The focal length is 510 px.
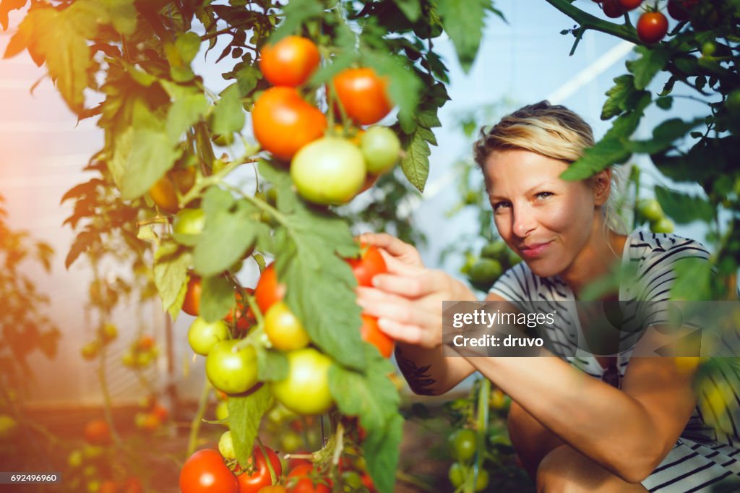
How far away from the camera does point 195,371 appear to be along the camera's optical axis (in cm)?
295

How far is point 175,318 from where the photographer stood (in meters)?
0.57

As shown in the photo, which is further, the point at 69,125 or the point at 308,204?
the point at 69,125

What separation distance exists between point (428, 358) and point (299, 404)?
1.57 ft

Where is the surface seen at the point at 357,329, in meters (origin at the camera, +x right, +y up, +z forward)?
(-0.01, -0.07, 0.44)

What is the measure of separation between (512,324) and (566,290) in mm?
529

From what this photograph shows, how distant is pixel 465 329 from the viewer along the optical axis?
2.07ft

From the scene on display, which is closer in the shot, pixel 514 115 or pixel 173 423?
pixel 514 115

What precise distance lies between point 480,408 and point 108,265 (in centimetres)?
133

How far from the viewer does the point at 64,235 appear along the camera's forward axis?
2902mm

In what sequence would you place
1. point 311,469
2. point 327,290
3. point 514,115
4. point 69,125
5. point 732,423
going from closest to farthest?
point 327,290 < point 311,469 < point 732,423 < point 514,115 < point 69,125

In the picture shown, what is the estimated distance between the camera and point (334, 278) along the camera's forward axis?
0.46m

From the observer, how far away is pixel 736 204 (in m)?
0.43

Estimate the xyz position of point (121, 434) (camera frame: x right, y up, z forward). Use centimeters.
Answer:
(-111, -84, 225)

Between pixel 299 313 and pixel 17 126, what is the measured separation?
284 centimetres

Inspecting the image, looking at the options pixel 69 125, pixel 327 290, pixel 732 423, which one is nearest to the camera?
pixel 327 290

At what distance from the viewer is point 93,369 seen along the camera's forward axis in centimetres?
260

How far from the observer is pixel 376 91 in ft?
1.54

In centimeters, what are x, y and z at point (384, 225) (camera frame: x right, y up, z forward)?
(7, 10, 244)

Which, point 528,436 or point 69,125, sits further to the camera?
point 69,125

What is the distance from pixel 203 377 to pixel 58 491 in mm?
1524

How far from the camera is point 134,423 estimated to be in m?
2.44

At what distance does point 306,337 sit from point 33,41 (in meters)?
0.40
